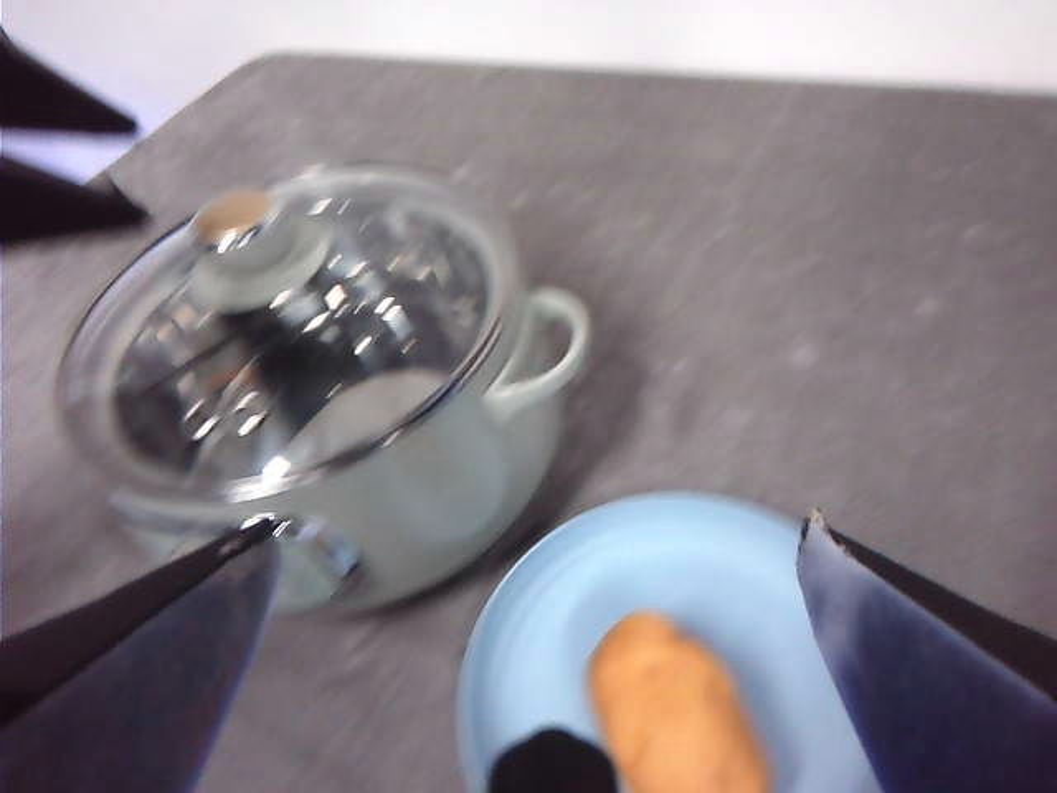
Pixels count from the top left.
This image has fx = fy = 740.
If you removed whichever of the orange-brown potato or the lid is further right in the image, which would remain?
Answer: the lid
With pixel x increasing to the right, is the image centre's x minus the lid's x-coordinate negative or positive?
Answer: positive
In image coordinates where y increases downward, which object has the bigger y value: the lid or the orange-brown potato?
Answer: the orange-brown potato
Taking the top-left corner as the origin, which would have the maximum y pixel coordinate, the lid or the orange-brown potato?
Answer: the orange-brown potato
